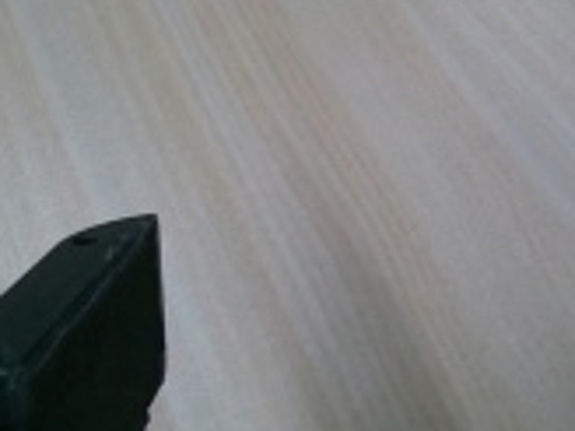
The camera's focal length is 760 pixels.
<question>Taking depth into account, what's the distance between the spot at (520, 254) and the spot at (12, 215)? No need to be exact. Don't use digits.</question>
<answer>eleven centimetres</answer>
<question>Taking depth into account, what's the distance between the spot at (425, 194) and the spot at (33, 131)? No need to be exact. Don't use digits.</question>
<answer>nine centimetres</answer>
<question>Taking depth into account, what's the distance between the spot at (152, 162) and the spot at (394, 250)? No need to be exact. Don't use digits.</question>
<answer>six centimetres</answer>
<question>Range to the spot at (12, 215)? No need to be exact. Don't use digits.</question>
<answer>seventeen centimetres</answer>
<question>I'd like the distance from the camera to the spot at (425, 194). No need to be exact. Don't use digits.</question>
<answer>fifteen centimetres</answer>
